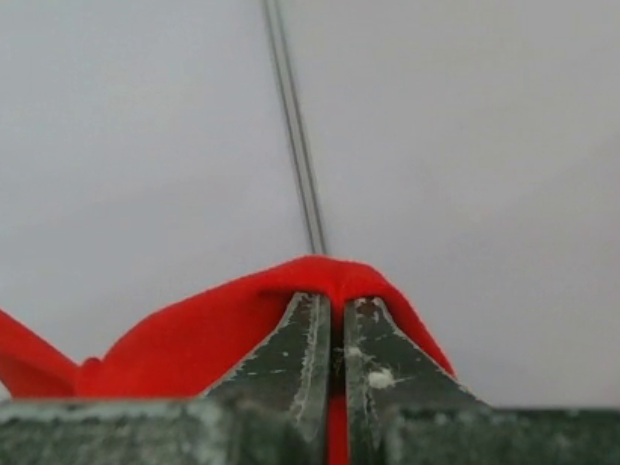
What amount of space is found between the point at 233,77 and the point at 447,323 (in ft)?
1.920

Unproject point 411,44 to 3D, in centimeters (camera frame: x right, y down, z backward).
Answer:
(16.4, -30.3, -102.9)

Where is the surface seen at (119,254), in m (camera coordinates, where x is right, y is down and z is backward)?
(-0.298, 0.033, -1.038)

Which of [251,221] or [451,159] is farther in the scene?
[251,221]

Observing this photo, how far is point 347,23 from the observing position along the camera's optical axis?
3.641 feet

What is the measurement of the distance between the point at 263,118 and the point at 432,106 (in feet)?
1.127

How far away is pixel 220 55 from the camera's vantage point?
1157mm

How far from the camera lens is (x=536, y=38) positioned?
877 mm

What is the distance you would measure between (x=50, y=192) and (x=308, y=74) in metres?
0.509

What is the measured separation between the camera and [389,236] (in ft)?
3.876

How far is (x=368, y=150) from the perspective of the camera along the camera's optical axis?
1.159 m

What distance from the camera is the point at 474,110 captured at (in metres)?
0.979

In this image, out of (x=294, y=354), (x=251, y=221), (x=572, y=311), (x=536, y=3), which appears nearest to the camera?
(x=294, y=354)

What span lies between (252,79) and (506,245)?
1.808 feet

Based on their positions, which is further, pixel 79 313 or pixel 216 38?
pixel 216 38

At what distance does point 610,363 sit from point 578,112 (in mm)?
370

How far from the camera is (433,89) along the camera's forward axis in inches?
40.26

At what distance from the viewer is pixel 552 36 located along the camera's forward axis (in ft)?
2.818

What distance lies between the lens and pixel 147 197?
1.066 m

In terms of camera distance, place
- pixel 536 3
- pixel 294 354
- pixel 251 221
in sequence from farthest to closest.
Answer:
pixel 251 221 → pixel 536 3 → pixel 294 354

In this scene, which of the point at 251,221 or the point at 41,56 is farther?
the point at 251,221

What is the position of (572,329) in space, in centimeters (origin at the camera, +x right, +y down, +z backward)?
(39.8, 14.7, -96.7)

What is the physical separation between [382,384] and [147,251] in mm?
1026
